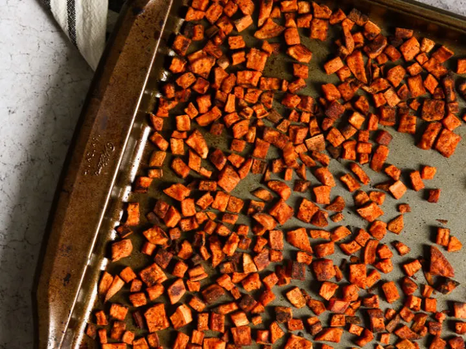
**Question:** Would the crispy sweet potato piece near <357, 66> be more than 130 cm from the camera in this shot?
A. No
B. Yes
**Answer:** A

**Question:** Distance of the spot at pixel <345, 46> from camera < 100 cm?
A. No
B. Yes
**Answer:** B

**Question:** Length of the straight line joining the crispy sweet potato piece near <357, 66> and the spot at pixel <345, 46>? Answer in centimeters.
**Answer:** 1.8 cm

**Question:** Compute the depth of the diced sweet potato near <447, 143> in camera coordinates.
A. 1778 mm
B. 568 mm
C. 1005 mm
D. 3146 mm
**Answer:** B

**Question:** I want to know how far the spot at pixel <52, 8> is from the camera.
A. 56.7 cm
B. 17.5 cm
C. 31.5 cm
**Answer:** A

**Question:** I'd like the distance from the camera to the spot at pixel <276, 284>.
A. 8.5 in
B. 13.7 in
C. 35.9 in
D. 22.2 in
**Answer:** D

